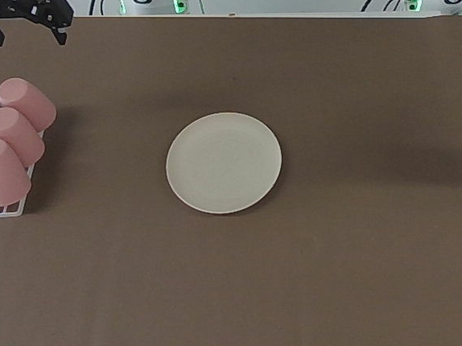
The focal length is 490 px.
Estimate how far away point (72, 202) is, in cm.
94.4
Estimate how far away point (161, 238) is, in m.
0.906
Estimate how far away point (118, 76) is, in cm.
113.0
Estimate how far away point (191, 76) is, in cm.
113.4
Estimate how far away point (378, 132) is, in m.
1.052
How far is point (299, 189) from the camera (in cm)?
96.9
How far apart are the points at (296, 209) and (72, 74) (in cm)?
61.0
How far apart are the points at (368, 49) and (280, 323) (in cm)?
65.2
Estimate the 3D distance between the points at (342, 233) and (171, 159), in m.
0.364
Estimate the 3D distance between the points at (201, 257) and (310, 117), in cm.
36.9
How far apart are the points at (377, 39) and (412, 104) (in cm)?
20.5
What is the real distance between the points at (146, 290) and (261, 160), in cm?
31.7
